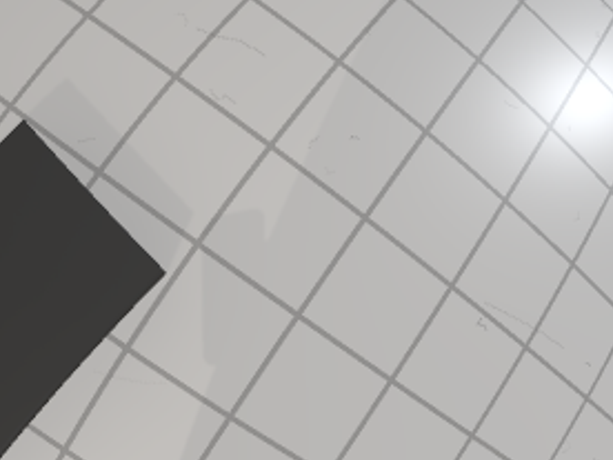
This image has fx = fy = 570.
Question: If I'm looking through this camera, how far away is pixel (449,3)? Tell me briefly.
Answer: Close to 0.219 m.

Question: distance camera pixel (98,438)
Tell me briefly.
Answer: Maybe 0.174 m.

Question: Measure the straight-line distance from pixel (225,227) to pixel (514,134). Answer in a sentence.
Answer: It comes to 0.121 m.

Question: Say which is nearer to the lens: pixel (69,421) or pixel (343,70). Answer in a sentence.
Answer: That would be pixel (69,421).

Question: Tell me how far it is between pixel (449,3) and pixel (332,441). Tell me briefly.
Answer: approx 0.179 m

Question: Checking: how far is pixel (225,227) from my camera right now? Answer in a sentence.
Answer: It's about 0.191 m away.

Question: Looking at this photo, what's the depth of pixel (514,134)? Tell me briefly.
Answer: Looks like 0.220 m.

